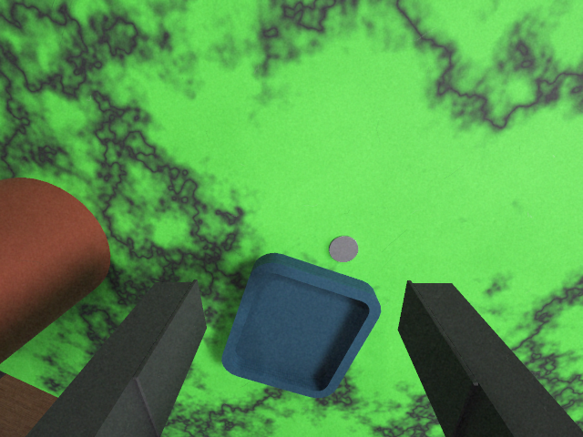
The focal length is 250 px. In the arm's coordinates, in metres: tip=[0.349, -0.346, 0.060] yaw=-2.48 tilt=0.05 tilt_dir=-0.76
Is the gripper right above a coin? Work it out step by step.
Coin: pixel (343, 248)
Going straight down, the gripper lands at: (301, 230)
Gap right in the image ≈ 0.027 m
Gap up in the image ≈ -0.012 m
Image right, in the arm's axes = (cos(yaw), sin(yaw)) = (cos(-2.48), sin(-2.48)) = (-0.789, -0.614)
Image up, in the arm's axes = (-sin(yaw), cos(yaw)) = (0.614, -0.789)
Move = gap right · image right + gap up · image up = 0.027 · (-0.789, -0.614) + (-0.012) · (0.614, -0.789) = (-0.029, -0.007) m
New position = tip + move = (0.349, -0.346) + (-0.029, -0.007) = (0.320, -0.353) m
Length of the move = √((-0.029)² + (-0.007)²) = 0.030 m
Lined up (within 0.02 m)? 0.030 ≥ 0.02, so no
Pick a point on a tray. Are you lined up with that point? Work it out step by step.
Tray: pixel (299, 326)
Going straight down, the gripper lands at: (301, 230)
Gap right in the image ≈ -0.001 m
Gap up in the image ≈ -0.075 m
Image right, in the arm's axes = (cos(yaw), sin(yaw)) = (cos(-2.48), sin(-2.48)) = (-0.789, -0.614)
Image up, in the arm's axes = (-sin(yaw), cos(yaw)) = (0.614, -0.789)
Move = gap right · image right + gap up · image up = -0.001 · (-0.789, -0.614) + (-0.075) · (0.614, -0.789) = (-0.045, 0.060) m
New position = tip + move = (0.349, -0.346) + (-0.045, 0.060) = (0.304, -0.286) m
Length of the move = √((-0.045)² + 0.060²) = 0.075 m
Lined up (within 0.02 m)? 0.075 ≥ 0.02, so no
